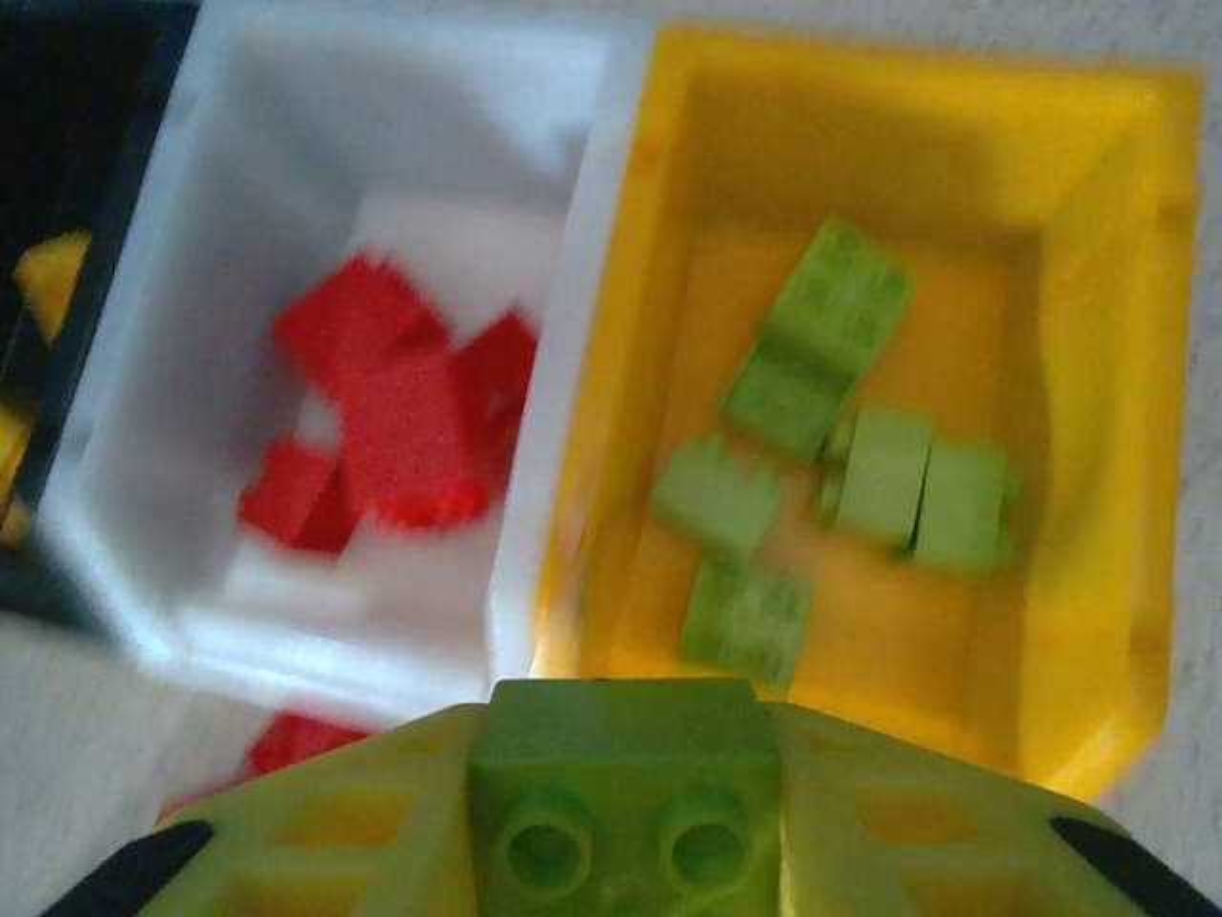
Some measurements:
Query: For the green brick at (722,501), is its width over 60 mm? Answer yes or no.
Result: No.
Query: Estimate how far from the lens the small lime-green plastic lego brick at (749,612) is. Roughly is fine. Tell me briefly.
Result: Close to 202 mm.
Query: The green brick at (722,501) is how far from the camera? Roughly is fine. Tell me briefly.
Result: It's roughly 196 mm from the lens.
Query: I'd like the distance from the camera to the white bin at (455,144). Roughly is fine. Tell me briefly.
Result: Maybe 215 mm.
